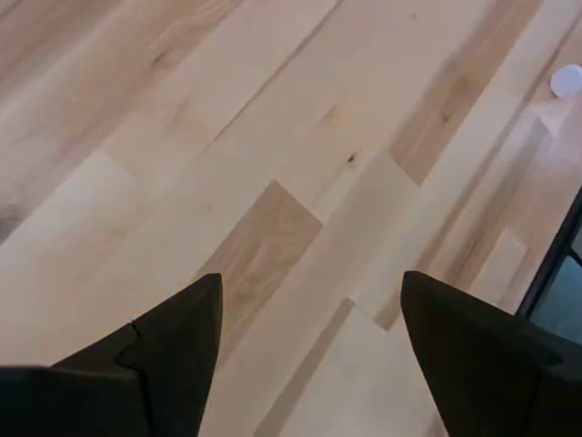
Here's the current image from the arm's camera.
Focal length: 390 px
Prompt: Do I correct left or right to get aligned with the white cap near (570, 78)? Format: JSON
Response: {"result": "right"}

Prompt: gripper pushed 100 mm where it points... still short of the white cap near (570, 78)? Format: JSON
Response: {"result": true}

